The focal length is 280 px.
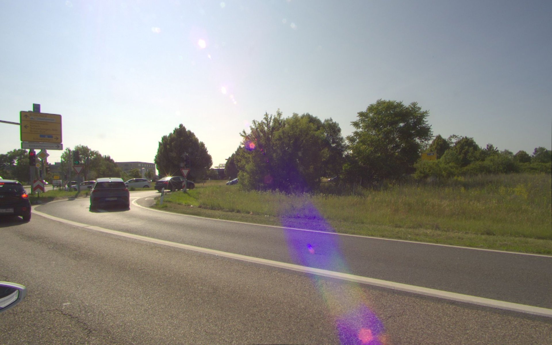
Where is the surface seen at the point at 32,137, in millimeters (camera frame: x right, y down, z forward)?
(-18897, -2976, 21863)

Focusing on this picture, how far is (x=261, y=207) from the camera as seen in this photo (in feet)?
42.9

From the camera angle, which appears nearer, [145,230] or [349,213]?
[145,230]

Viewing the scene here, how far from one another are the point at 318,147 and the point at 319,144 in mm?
361

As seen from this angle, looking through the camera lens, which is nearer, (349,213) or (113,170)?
(349,213)

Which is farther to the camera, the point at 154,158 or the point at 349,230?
the point at 154,158

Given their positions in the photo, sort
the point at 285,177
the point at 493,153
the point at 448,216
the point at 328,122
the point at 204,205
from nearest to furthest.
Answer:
the point at 448,216 < the point at 204,205 < the point at 285,177 < the point at 328,122 < the point at 493,153

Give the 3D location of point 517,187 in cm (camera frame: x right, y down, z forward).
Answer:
(1694, 65, 1986)

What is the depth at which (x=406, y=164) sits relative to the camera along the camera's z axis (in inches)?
1165

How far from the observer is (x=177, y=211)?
1333 cm

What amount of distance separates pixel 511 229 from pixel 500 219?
186 centimetres

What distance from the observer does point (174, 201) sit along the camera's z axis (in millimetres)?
17321

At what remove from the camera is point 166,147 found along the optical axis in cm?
4871

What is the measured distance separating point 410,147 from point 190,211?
2461cm

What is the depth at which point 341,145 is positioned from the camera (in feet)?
101

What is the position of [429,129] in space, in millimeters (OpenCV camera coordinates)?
(16717, -5059, 30714)

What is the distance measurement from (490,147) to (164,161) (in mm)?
60310

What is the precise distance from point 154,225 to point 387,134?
82.9 feet

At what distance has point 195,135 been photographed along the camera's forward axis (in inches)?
2023

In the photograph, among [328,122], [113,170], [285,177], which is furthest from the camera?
[113,170]

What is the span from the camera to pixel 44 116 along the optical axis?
73.2 ft

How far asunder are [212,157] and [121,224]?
145ft

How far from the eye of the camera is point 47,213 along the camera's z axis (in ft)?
39.1
